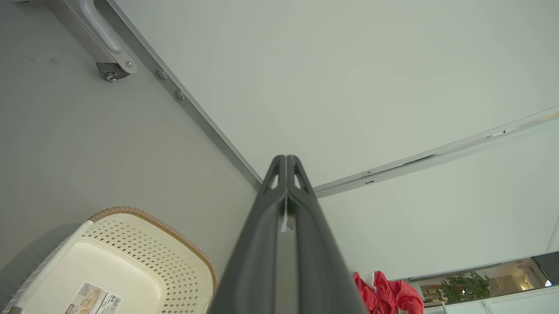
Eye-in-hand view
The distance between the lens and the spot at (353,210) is 950 mm.
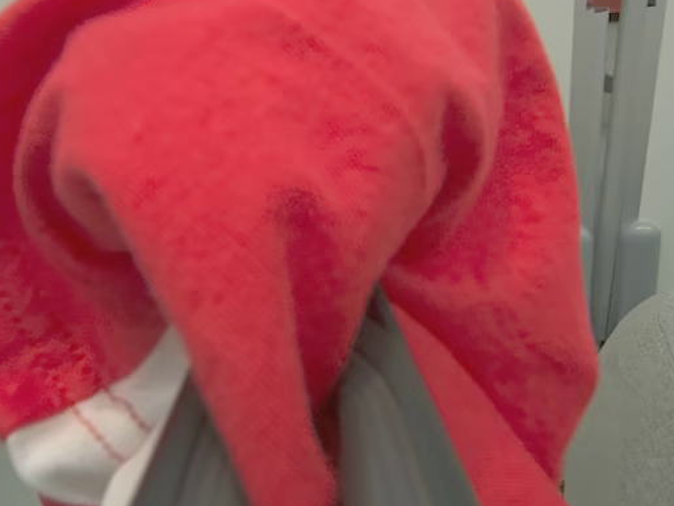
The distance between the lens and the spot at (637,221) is 672 mm.
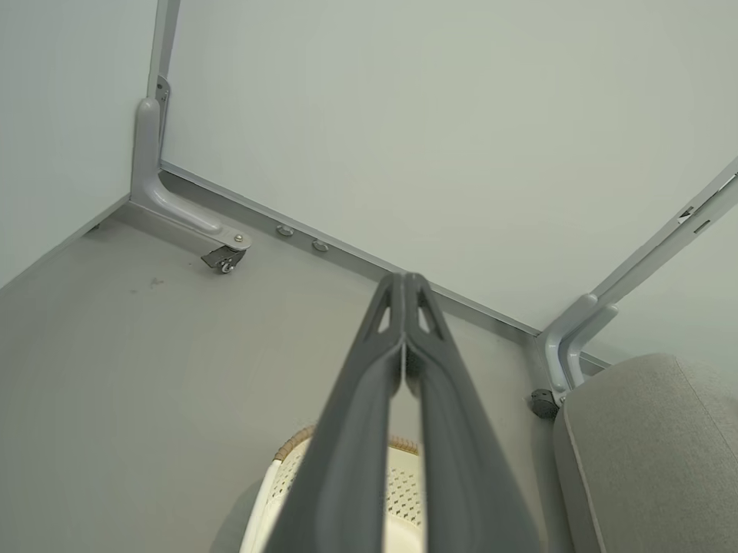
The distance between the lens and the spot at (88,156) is 473 mm.
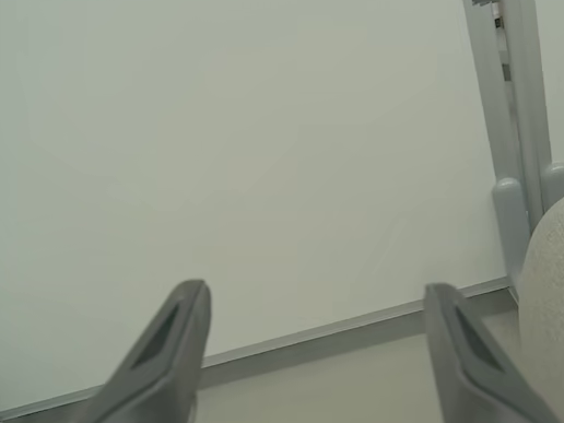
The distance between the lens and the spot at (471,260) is 751 mm.
